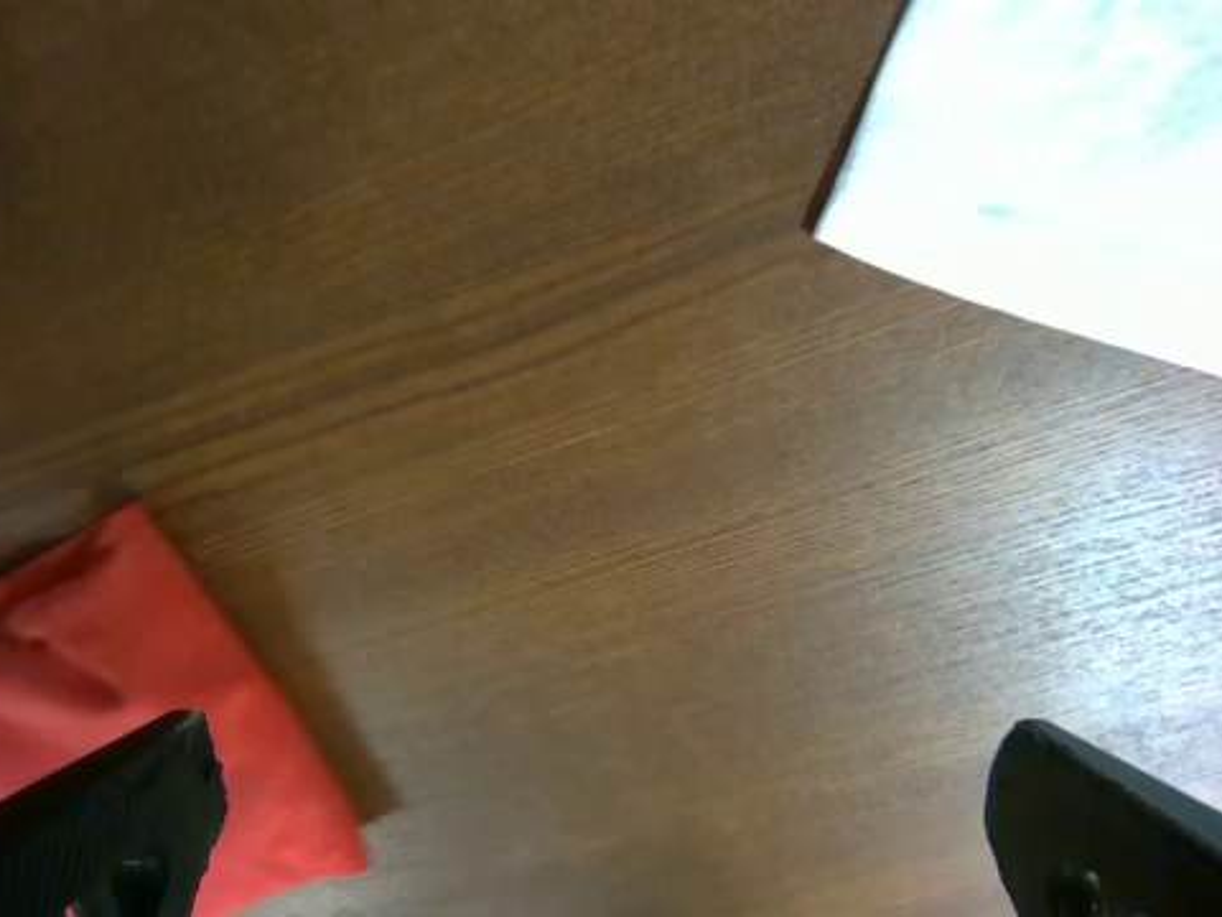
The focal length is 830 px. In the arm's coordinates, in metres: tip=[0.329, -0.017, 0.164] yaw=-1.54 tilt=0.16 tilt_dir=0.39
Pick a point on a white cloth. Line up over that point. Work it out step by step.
White cloth: pixel (1134, 169)
Spot straight below the gripper: (638, 413)
Gap right in the image ≈ 0.138 m
Gap up in the image ≈ 0.073 m
Image right, in the arm's axes = (cos(yaw), sin(yaw)) = (cos(-1.54), sin(-1.54)) = (0.031, -1.000)
Image up, in the arm's axes = (-sin(yaw), cos(yaw)) = (1.000, 0.031)
Move = gap right × image right + gap up × image up = 0.138 × (0.031, -1.000) + 0.073 × (1.000, 0.031) = (0.077, -0.136) m
New position = tip + move = (0.329, -0.017) + (0.077, -0.136) = (0.406, -0.153) m
Distance to move = √(0.077² + (-0.136)²) = 0.156 m
Lined up already (within 0.02 m)? 0.156 ≥ 0.02, so no
